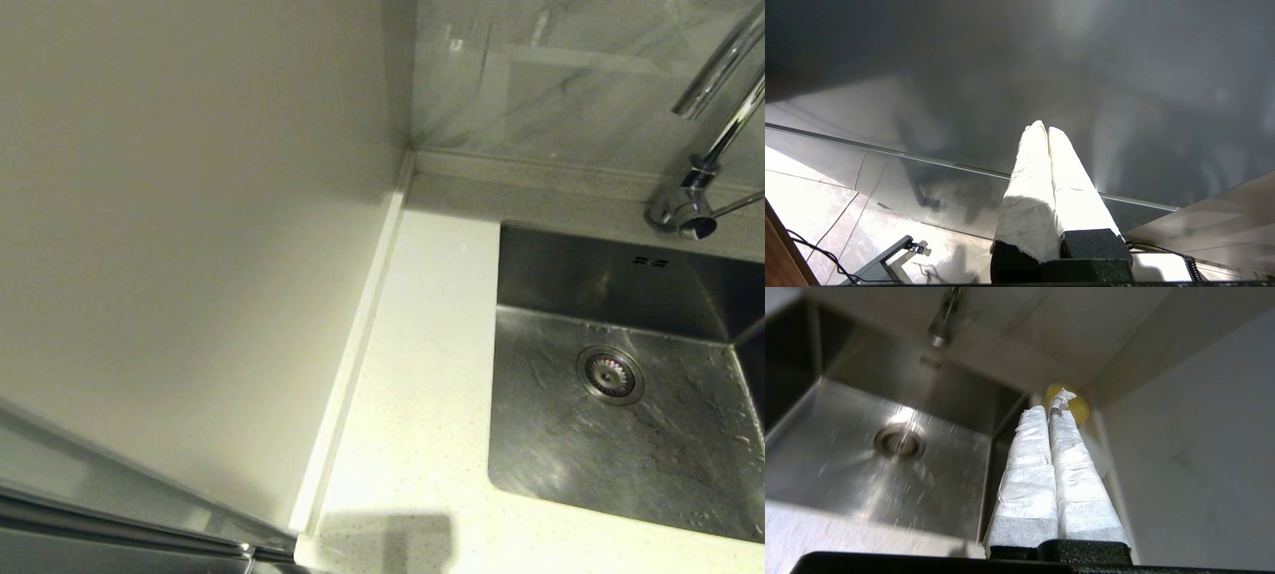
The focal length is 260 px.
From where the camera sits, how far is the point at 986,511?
2.054 feet

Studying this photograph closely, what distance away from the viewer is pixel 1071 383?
740 millimetres
